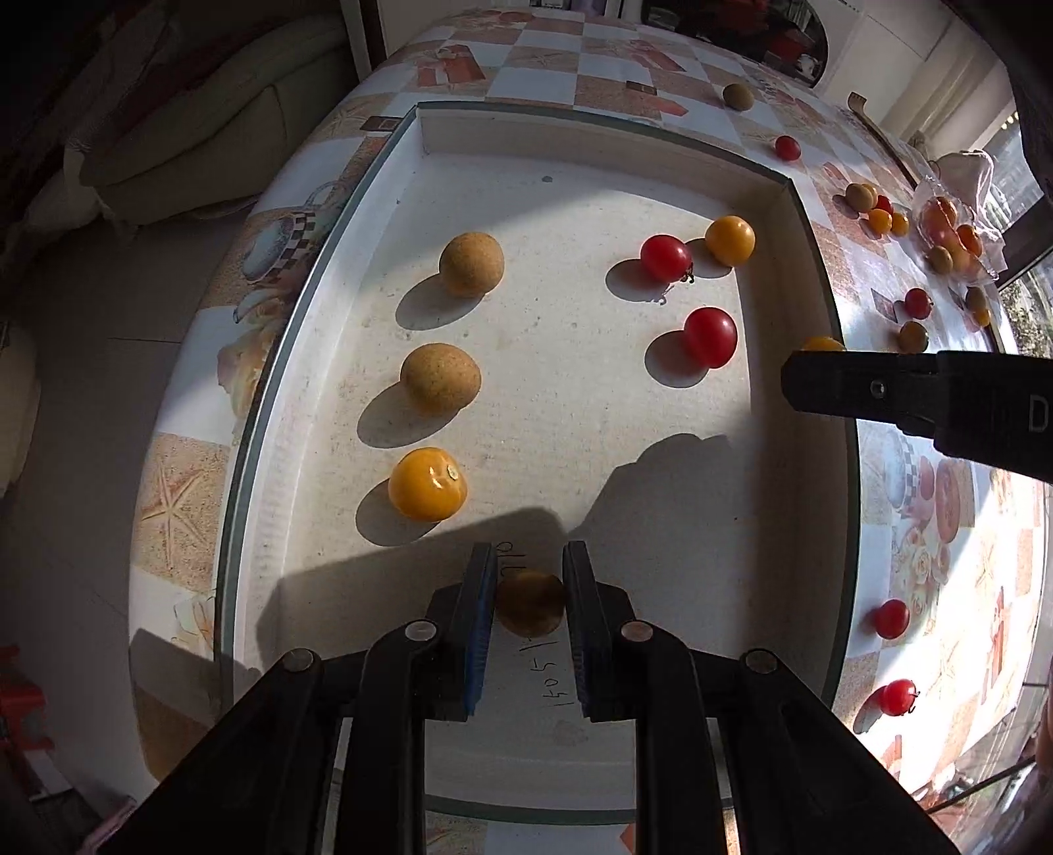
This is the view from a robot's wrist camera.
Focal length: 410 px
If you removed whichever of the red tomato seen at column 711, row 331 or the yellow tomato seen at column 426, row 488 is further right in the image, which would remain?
the yellow tomato
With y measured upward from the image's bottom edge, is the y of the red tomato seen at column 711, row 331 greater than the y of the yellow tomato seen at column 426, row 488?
yes
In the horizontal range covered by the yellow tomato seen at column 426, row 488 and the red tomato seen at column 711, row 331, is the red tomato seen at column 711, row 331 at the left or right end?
right
